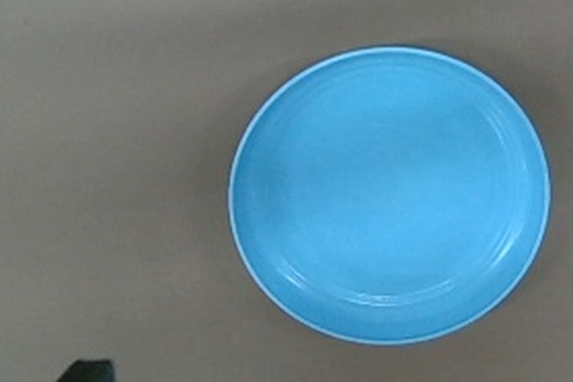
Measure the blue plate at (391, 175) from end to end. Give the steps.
True size ~ 19.8 cm
Edge pixels: (231, 196), (549, 196)
Size in pixels = 549 - 231 = 318 px
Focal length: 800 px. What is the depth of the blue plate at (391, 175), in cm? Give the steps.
Depth = focal length * true size / size in pixels = 800 * 19.8 / 318 = 49.8 cm
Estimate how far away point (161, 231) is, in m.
0.515
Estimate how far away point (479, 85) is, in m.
0.487
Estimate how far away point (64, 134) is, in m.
0.495
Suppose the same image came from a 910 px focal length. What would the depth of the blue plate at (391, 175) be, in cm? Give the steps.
Depth = focal length * true size / size in pixels = 910 * 19.8 / 318 = 56.7 cm
